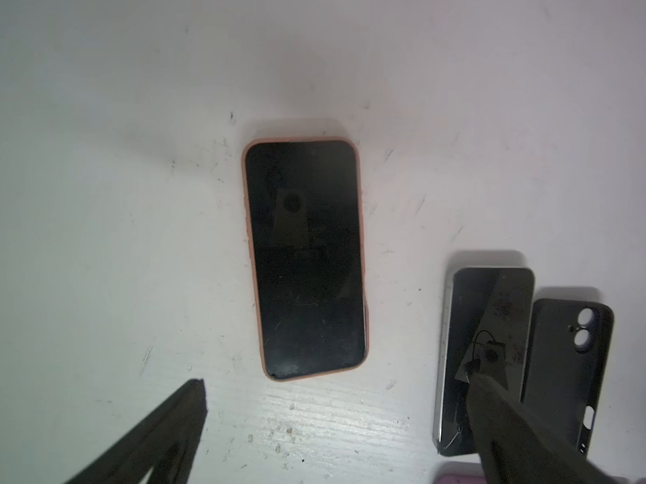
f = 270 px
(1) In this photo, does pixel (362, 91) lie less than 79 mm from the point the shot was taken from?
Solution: no
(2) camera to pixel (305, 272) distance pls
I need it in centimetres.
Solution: roughly 18.3 cm
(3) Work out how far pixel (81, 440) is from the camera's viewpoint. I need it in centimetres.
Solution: roughly 18.7 cm
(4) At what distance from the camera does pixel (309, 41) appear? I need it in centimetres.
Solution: roughly 17.7 cm
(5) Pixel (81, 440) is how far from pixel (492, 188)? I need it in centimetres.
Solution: roughly 32.9 cm
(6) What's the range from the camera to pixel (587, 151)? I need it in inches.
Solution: roughly 8.3 in
